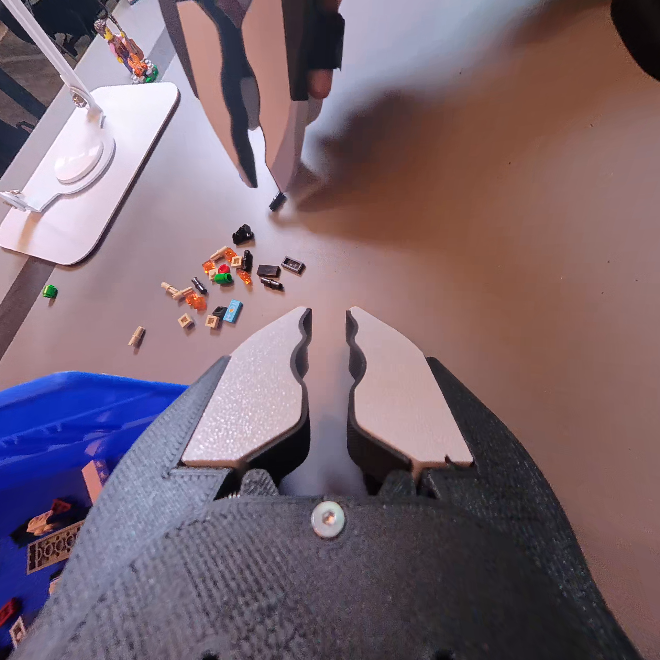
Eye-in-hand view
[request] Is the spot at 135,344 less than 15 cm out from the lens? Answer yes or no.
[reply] No.
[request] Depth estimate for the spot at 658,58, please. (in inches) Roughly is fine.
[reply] 6 in.
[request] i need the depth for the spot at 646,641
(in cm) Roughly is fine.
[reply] 10 cm.
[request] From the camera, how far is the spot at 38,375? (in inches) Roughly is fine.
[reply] 9 in.
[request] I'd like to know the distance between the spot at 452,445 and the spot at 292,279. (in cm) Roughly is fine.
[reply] 15 cm.
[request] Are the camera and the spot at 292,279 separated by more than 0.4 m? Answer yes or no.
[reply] No.
